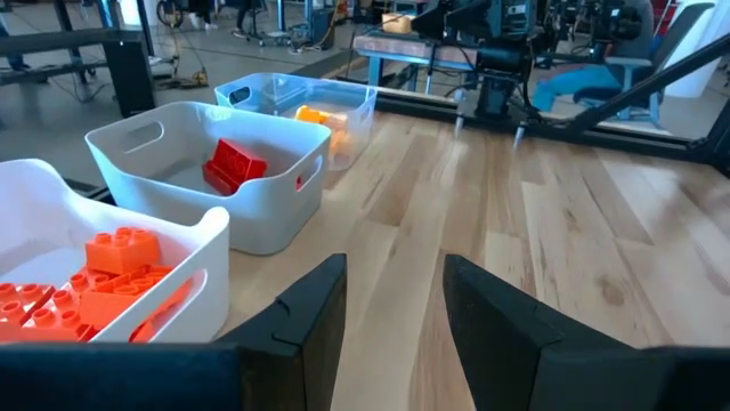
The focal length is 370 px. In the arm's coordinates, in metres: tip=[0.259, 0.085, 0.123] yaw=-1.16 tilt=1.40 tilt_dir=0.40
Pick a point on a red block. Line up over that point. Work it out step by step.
Red block: pixel (234, 167)
Going straight down, the gripper lands: below the image
Error right in the image ≈ -0.142 m
Error up in the image ≈ 0.264 m
Image right, in the arm's axes = (cos(yaw), sin(yaw)) = (cos(-1.16), sin(-1.16)) = (0.399, -0.917)
Image up, in the arm's axes = (-sin(yaw), cos(yaw)) = (0.917, 0.399)
Move = error right × image right + error up × image up = -0.142 × (0.399, -0.917) + 0.264 × (0.917, 0.399) = (0.185, 0.236) m
New position = tip + move = (0.259, 0.085) + (0.185, 0.236) = (0.444, 0.321) m
Distance to move = √(0.185² + 0.236²) = 0.300 m
Lined up already (within 0.02 m)? 0.300 ≥ 0.02, so no
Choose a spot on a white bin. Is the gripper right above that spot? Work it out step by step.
White bin: pixel (153, 148)
Going straight down, the gripper lands: below the image
Error right in the image ≈ -0.235 m
Error up in the image ≈ 0.285 m
Image right, in the arm's axes = (cos(yaw), sin(yaw)) = (cos(-1.16), sin(-1.16)) = (0.399, -0.917)
Image up, in the arm's axes = (-sin(yaw), cos(yaw)) = (0.917, 0.399)
Move = error right × image right + error up × image up = -0.235 × (0.399, -0.917) + 0.285 × (0.917, 0.399) = (0.168, 0.329) m
New position = tip + move = (0.259, 0.085) + (0.168, 0.329) = (0.427, 0.414) m
Distance to move = √(0.168² + 0.329²) = 0.369 m
Lined up (within 0.02 m)? 0.369 ≥ 0.02, so no
